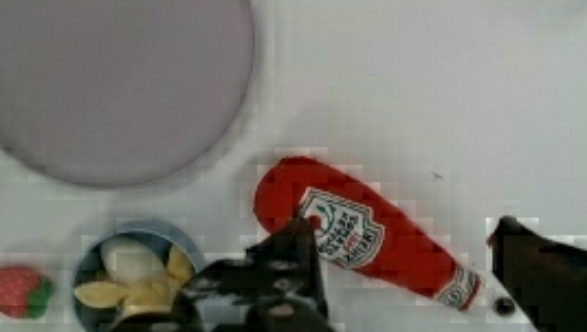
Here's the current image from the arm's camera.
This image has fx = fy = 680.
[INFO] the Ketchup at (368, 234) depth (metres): 0.537
